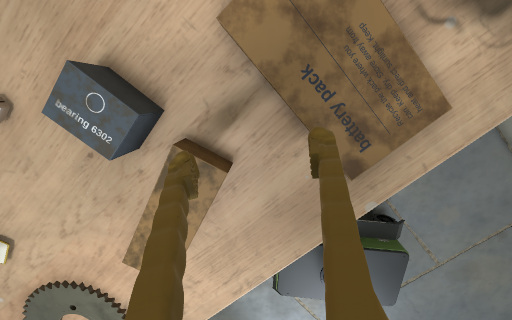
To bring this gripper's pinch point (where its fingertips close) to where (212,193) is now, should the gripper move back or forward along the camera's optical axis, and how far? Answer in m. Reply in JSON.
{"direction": "forward", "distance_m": 0.052}

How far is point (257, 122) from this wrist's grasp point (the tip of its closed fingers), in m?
0.074

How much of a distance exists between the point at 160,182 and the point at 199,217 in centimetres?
5.4

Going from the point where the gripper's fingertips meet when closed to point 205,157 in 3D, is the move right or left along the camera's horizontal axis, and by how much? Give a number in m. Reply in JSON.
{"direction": "left", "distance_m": 0.048}

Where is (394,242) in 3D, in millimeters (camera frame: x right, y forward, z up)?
(664, 1064, -395)

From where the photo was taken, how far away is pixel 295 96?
0.207m

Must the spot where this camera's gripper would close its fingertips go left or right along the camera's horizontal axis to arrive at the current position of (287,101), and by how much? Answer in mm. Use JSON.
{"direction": "right", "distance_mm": 33}

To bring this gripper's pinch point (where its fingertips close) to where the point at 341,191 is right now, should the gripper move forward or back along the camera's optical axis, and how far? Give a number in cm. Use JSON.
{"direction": "back", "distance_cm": 7.8}

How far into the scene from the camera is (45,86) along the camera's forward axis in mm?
239

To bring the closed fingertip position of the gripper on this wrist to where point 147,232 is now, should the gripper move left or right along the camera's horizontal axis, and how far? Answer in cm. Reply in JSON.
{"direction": "left", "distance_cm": 11.6}

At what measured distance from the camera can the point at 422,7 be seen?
200 mm

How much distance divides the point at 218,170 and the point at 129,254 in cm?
14.9

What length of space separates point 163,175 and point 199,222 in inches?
2.44

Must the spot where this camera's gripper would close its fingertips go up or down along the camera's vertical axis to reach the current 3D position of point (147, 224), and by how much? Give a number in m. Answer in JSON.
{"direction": "down", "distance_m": 0.075}

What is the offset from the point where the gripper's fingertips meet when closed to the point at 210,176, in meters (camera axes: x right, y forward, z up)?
(-0.042, 0.047, -0.021)

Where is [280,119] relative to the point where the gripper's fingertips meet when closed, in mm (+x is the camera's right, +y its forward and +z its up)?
(29, 62, 38)

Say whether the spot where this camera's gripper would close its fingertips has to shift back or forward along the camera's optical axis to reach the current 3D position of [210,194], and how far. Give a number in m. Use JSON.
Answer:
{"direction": "forward", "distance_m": 0.053}

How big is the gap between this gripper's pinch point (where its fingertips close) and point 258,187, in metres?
0.094

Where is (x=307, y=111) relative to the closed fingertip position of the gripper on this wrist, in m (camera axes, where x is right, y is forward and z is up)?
(0.052, 0.037, 0.041)

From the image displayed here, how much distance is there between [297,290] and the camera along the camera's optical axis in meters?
1.101
